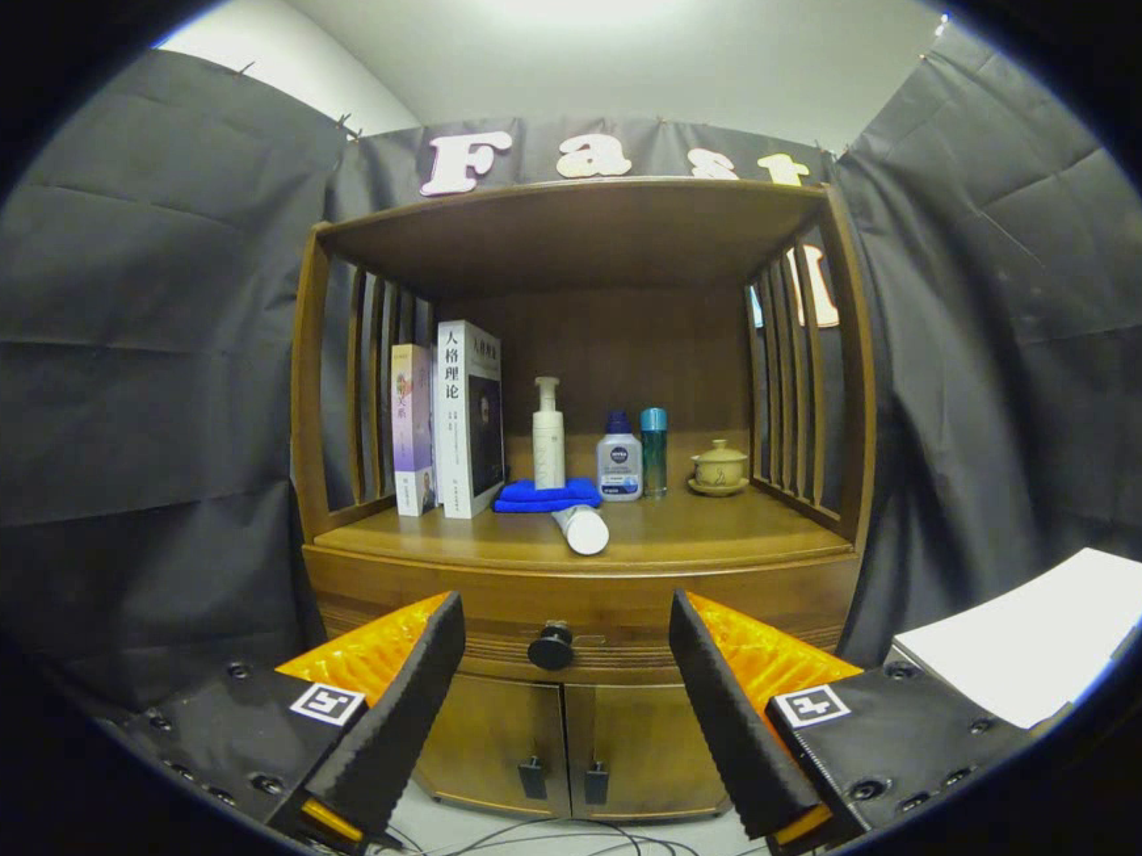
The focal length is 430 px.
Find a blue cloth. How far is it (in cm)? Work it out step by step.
Location: (524, 499)
Endpoints: (496, 498), (598, 493)
Span in the image = √((598 − 496)² + (498 − 493)²) = 102 px
Actual span ≈ 13.1 cm
Distance from the camera = focal length × actual span / span in the image = 430 × 13.1 / 102 = 55.2 cm
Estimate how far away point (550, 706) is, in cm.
33.8
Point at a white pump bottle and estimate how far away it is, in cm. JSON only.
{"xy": [548, 420], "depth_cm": 60.5}
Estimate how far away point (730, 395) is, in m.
0.691
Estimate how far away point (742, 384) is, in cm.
68.9
